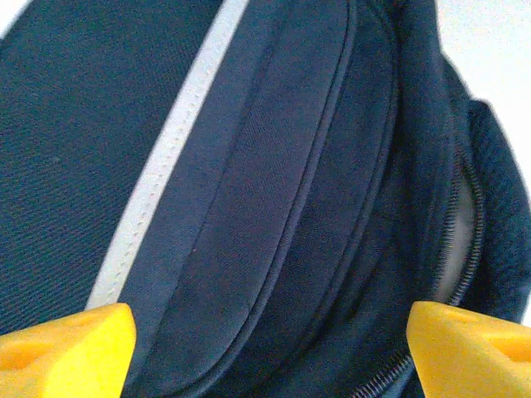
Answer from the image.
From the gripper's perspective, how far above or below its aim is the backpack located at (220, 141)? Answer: Up 3.3 centimeters.
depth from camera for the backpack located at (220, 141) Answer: 13.6 centimeters.
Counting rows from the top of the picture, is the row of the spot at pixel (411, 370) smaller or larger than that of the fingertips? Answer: Larger.
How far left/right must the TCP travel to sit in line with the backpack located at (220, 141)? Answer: Left 2.2 centimeters.
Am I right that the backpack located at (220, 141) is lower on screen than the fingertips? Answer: No.
